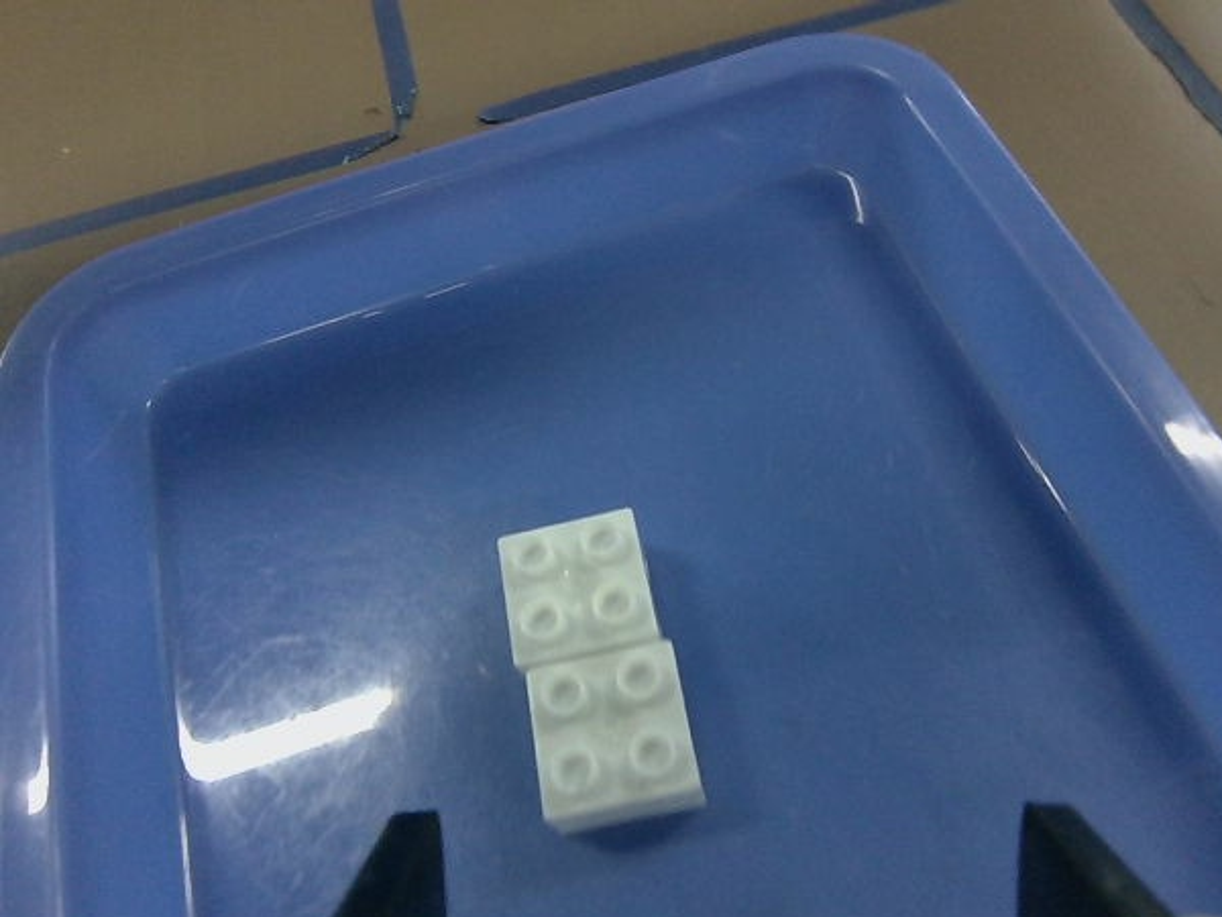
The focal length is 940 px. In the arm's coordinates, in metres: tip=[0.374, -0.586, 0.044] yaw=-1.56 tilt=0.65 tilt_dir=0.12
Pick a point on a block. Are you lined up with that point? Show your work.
Block: pixel (614, 738)
Where the gripper would land if it went straight down: (733, 877)
Offset right in the picture ≈ -0.022 m
Offset up in the picture ≈ 0.024 m
Picture right, in the arm's axes = (cos(yaw), sin(yaw)) = (cos(-1.56), sin(-1.56)) = (0.011, -1.000)
Picture up, in the arm's axes = (-sin(yaw), cos(yaw)) = (1.000, 0.011)
Move = offset right * picture right + offset up * picture up = -0.022 * (0.011, -1.000) + 0.024 * (1.000, 0.011) = (0.024, 0.022) m
Target = tip + move = (0.374, -0.586) + (0.024, 0.022) = (0.398, -0.564) m
Distance to move = sqrt(0.024^2 + 0.022^2) = 0.033 m
Lined up (within 0.02 m)? 0.033 >= 0.02, so no
